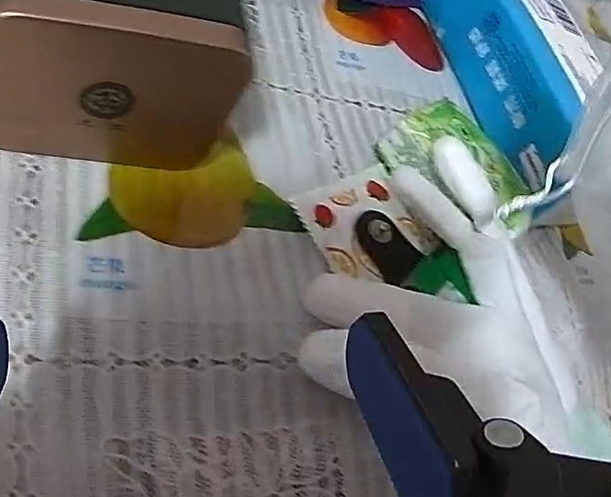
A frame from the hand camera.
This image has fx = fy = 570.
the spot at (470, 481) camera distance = 8 centimeters
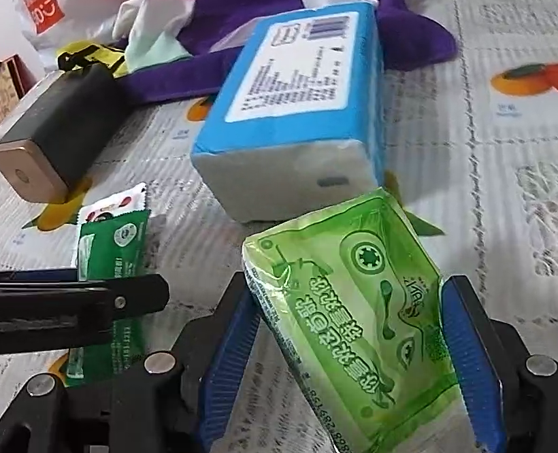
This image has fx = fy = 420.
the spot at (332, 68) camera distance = 21 centimeters
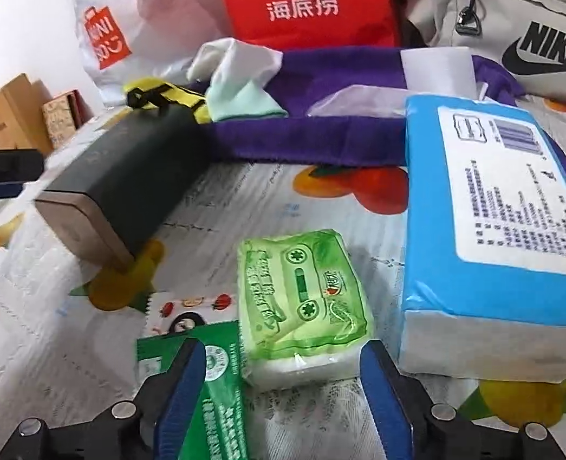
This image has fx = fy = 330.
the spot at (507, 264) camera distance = 9 centimeters
